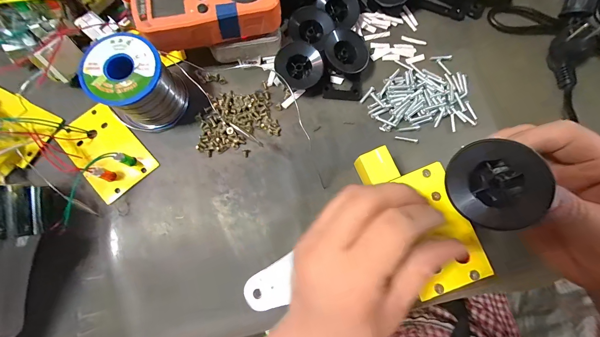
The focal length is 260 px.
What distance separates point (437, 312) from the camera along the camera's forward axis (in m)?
0.329

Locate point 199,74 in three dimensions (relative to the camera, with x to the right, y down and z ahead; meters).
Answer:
(-0.108, -0.101, 0.285)

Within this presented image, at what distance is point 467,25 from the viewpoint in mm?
313

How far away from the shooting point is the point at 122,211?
25.3 cm

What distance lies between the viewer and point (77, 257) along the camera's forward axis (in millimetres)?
243

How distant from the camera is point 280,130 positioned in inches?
10.88

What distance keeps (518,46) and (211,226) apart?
397mm

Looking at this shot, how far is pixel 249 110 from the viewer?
0.277 meters

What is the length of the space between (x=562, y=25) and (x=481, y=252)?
29.6 centimetres

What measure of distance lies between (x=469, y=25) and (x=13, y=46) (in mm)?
492

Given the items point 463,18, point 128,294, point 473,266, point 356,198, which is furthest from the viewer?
point 463,18

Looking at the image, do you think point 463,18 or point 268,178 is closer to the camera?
point 268,178

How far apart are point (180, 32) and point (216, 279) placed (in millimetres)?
224

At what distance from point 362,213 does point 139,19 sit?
0.245m

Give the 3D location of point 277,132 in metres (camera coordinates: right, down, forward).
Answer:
(-0.024, -0.038, 0.274)

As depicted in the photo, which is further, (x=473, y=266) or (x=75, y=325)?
(x=75, y=325)

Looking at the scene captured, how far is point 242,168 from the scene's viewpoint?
26.9 cm

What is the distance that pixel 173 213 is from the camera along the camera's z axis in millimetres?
255

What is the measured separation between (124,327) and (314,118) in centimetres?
25.8

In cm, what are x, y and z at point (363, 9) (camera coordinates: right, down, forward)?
(7.4, -18.5, 30.9)

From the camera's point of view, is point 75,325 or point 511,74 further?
point 511,74

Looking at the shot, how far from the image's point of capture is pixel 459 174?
0.161 metres

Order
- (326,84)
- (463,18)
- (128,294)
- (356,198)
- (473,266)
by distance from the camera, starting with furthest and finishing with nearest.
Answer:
1. (463,18)
2. (326,84)
3. (128,294)
4. (473,266)
5. (356,198)
